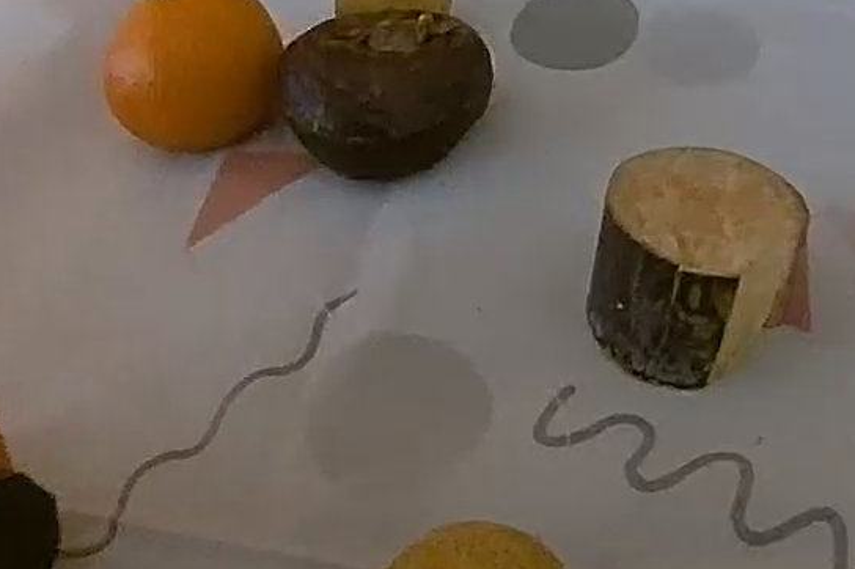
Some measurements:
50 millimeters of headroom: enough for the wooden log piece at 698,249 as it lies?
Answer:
Yes.
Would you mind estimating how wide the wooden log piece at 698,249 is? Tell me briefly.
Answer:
Somewhere near 30 millimeters.
